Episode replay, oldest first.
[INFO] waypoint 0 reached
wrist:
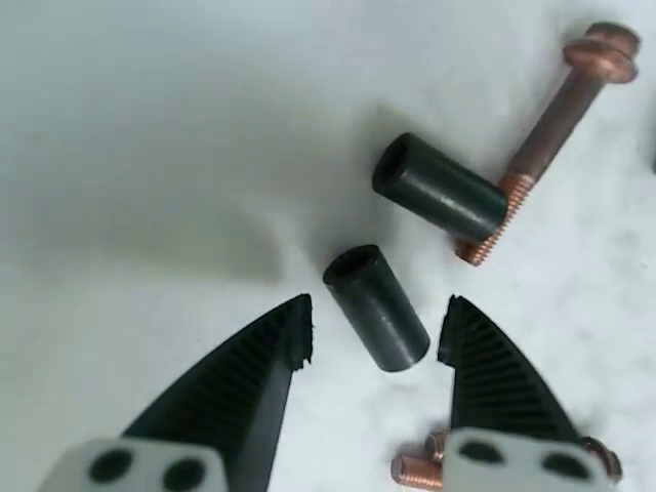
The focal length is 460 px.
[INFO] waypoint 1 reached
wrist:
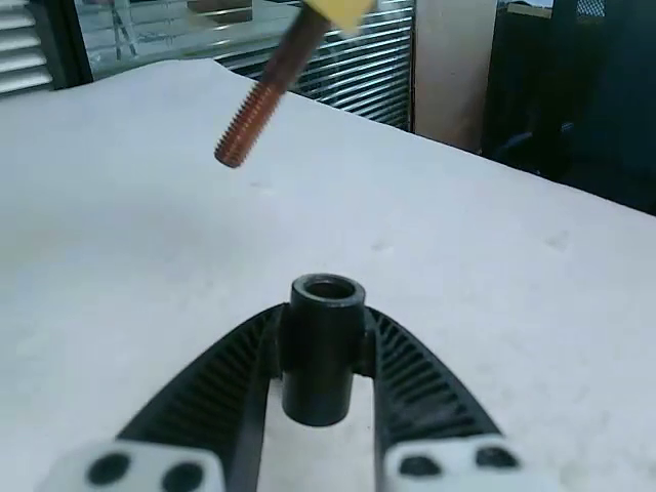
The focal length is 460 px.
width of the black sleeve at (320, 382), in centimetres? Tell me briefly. About 2.2 centimeters.
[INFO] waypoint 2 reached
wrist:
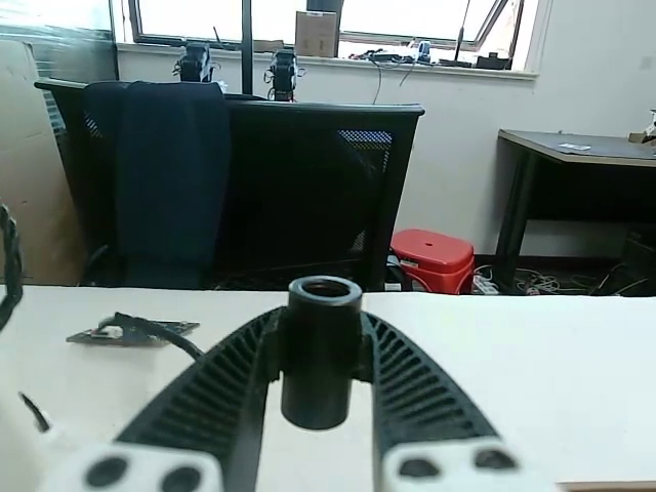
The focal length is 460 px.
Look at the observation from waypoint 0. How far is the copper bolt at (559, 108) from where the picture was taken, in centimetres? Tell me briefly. Around 14.9 centimeters.
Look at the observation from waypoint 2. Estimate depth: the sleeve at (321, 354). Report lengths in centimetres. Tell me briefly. Roughly 12.5 centimeters.
